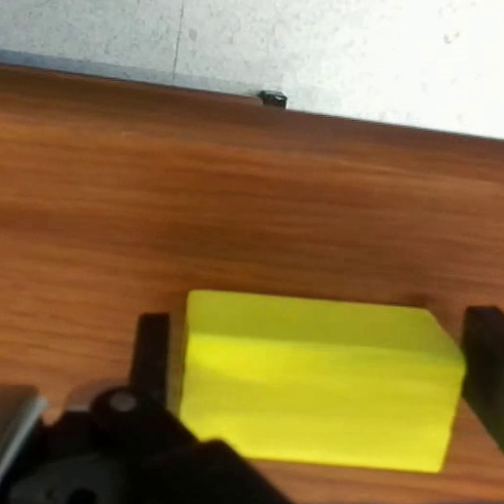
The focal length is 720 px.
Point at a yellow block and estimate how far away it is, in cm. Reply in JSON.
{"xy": [323, 381], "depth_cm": 15.4}
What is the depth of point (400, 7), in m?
0.876
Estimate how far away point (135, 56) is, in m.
0.900
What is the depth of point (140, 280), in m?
0.180
